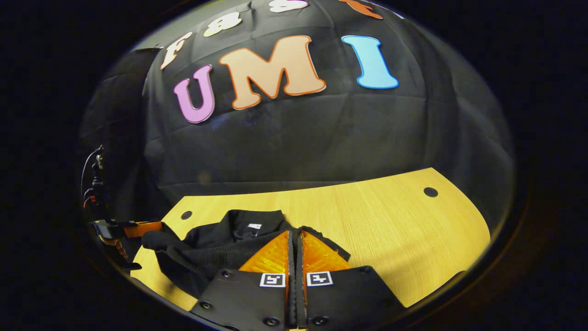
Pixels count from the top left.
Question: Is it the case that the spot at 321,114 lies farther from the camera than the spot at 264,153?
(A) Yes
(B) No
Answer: B

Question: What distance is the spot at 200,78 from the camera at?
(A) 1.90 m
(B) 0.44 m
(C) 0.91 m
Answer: B

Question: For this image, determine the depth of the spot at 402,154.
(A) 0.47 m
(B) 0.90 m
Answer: A

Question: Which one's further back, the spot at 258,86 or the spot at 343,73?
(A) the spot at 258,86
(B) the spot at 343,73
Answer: A

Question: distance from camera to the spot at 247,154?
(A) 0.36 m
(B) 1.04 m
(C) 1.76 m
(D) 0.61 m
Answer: D

